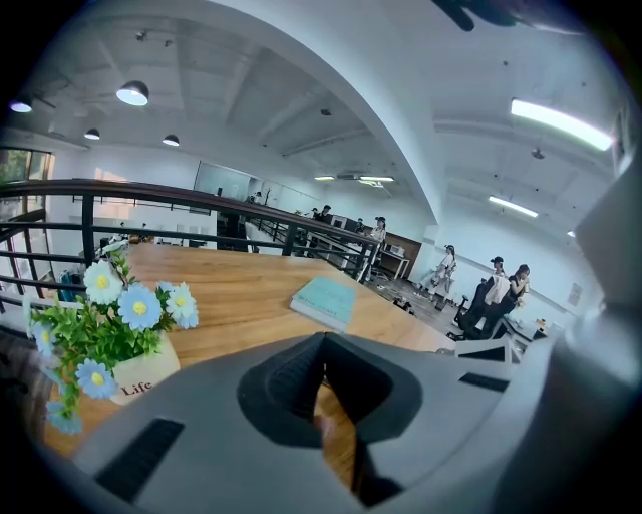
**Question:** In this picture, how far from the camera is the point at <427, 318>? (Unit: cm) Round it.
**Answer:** 231 centimetres

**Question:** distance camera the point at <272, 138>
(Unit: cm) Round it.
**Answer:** 415 centimetres

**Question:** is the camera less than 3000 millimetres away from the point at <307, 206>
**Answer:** nope

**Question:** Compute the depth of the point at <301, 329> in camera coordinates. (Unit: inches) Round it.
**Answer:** 13 inches

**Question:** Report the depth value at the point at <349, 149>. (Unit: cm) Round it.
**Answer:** 362 centimetres

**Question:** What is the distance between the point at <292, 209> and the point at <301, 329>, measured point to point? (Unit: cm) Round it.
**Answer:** 534 centimetres

